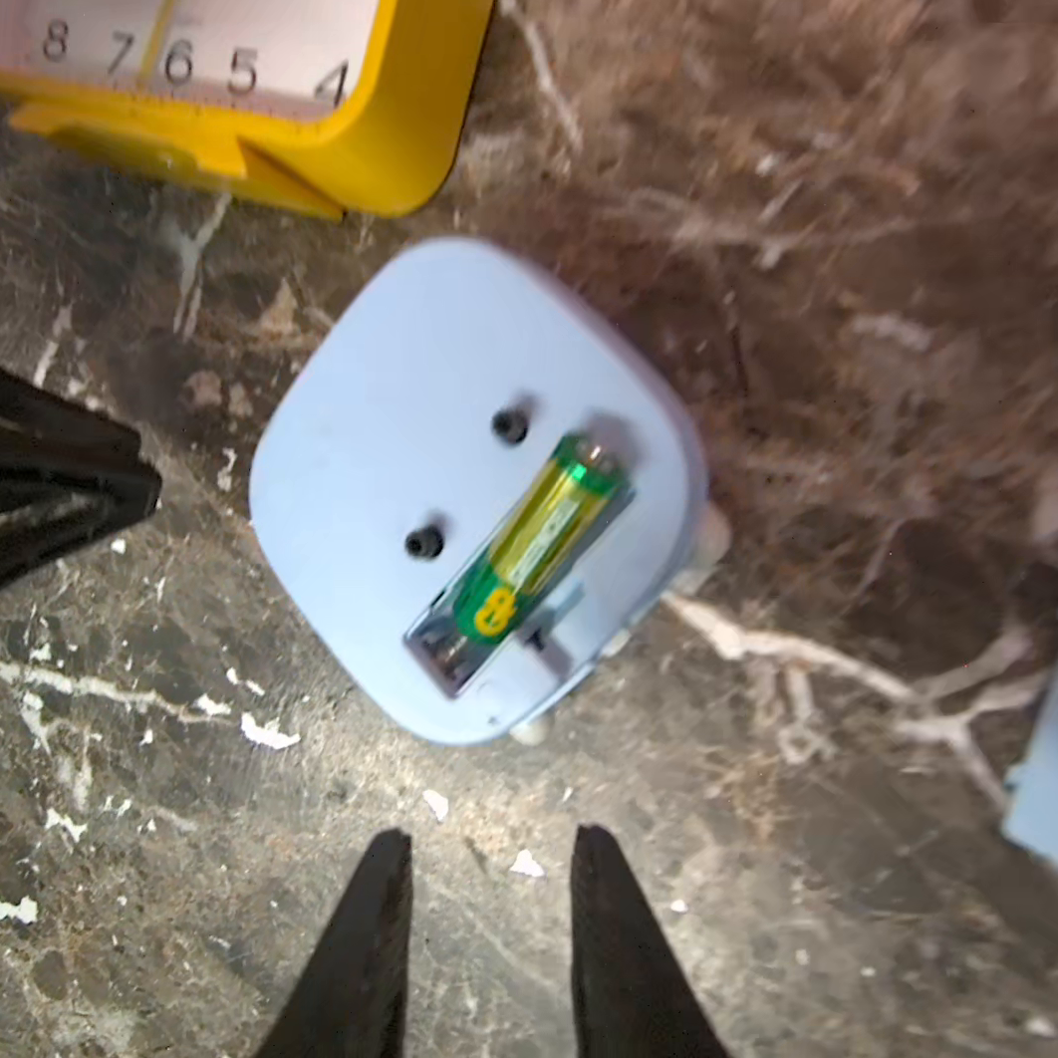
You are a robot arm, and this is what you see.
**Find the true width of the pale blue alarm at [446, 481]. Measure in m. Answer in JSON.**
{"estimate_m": 0.090}

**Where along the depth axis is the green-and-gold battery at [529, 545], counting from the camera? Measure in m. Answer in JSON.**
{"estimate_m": 0.134}

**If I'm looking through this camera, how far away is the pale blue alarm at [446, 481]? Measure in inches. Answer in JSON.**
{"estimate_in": 5.7}

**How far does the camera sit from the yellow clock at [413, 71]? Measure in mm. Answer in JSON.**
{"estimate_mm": 158}

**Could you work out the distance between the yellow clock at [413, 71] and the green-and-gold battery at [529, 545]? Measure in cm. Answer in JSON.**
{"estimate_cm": 10.8}

